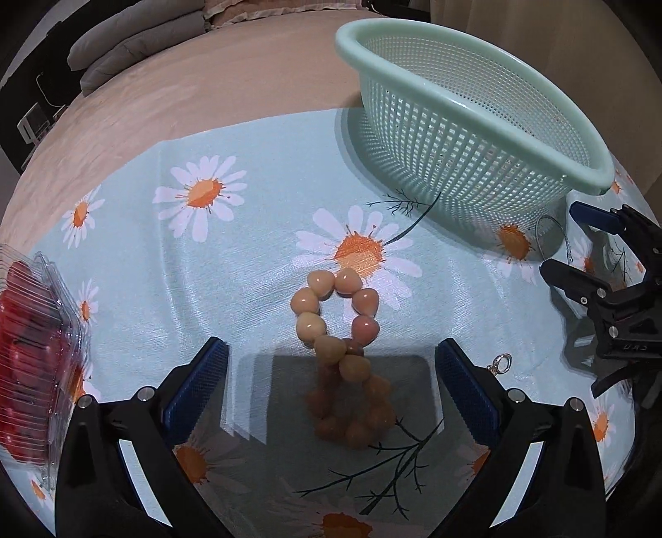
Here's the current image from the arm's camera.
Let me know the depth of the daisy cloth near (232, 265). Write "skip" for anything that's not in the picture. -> Maybe 4.6 inches.
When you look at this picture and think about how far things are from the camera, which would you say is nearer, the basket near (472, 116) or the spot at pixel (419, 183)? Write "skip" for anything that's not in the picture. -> the basket near (472, 116)
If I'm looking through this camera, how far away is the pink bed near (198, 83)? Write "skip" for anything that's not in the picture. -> 8.9 inches, roughly.
